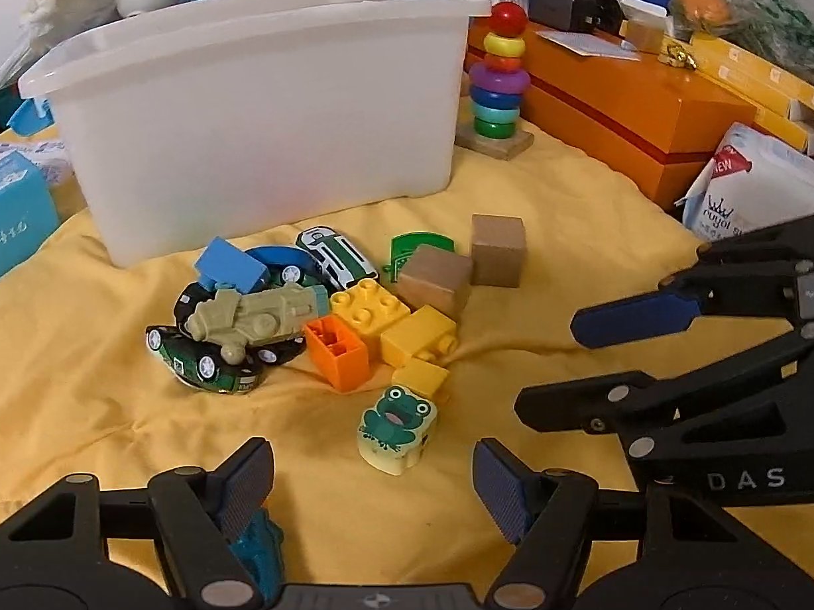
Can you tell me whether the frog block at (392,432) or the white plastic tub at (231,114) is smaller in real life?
the frog block
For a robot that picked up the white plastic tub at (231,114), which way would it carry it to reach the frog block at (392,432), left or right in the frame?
right
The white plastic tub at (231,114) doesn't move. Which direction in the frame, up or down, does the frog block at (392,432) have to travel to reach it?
up
